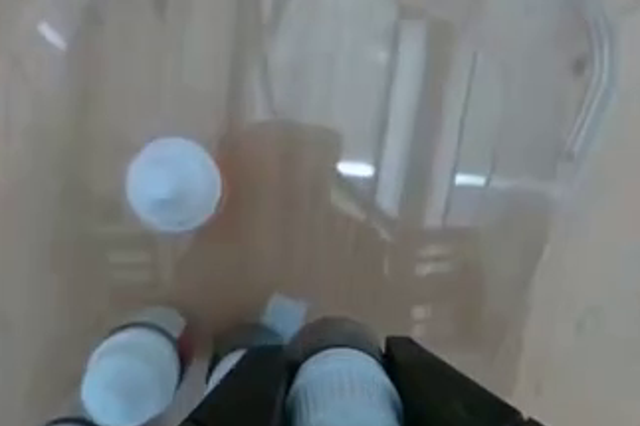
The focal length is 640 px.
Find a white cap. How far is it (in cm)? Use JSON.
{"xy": [173, 171], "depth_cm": 11.8}
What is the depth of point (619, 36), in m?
0.148
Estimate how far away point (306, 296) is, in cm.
15.5
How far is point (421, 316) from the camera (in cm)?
15.6
